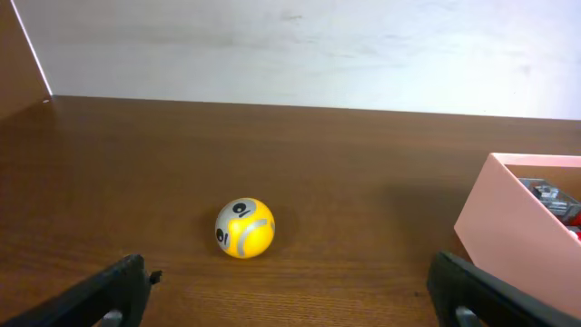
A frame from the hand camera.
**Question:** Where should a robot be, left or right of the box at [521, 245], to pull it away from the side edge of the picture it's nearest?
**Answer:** left

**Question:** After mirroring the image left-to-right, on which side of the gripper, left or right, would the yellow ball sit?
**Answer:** right

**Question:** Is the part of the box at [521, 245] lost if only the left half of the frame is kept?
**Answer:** yes

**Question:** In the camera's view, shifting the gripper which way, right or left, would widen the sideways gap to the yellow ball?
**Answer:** right

